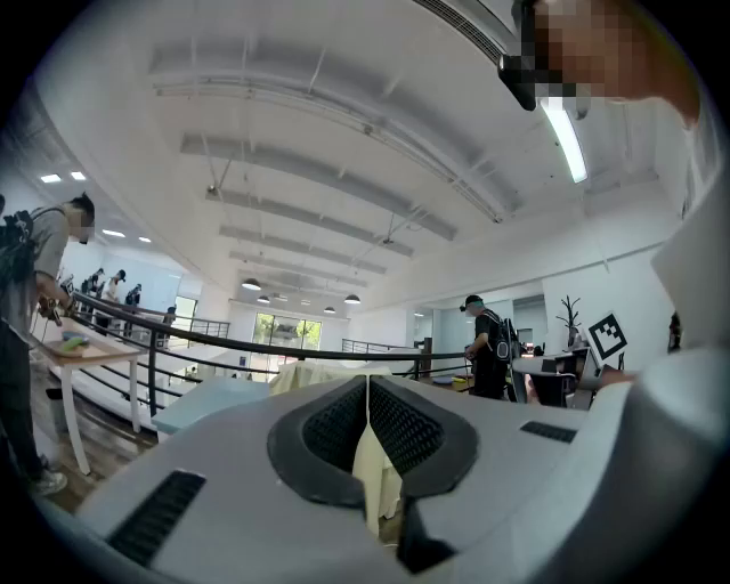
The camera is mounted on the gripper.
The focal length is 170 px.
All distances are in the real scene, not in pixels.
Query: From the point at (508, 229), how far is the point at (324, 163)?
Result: 3752 millimetres
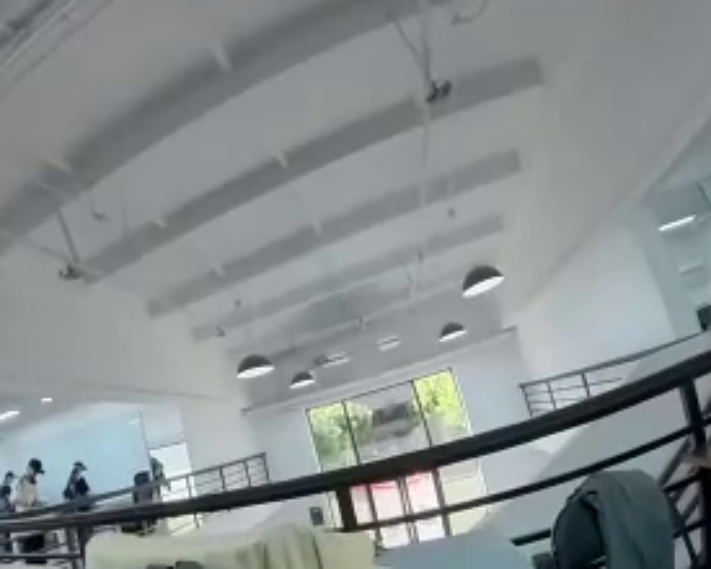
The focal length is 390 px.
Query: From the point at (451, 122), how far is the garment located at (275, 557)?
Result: 4769 millimetres
